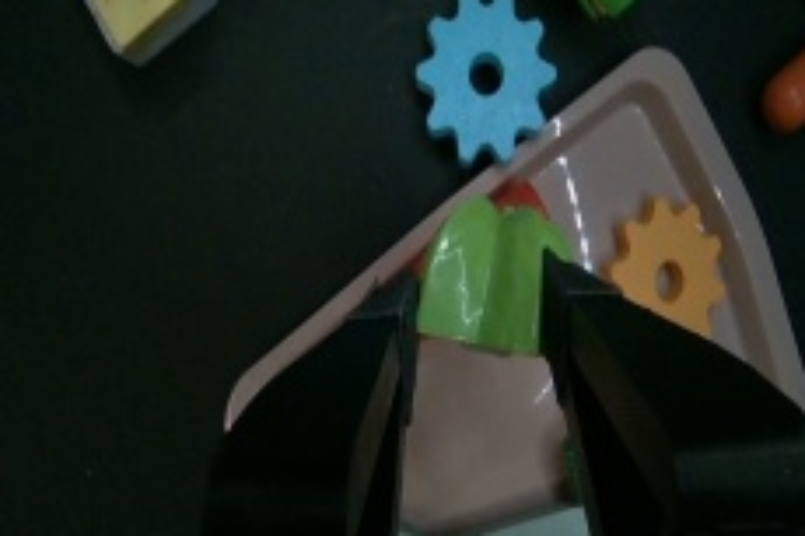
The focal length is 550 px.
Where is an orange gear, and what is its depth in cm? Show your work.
Position in the image: (666, 257)
Edges: (614, 228), (721, 281)
Size in pixels = sqrt((721 - 614)^2 + (281 - 228)^2) = 119 px
Actual size: about 4.4 cm
Depth = focal length * actual size / size in pixels = 550 * 4.4 / 119 = 20.3 cm
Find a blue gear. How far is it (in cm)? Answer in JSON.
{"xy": [488, 75], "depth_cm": 20.4}
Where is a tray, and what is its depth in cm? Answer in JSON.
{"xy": [484, 436], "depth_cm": 20.9}
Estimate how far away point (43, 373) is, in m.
0.186
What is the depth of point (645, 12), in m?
0.214
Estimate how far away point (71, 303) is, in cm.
18.7
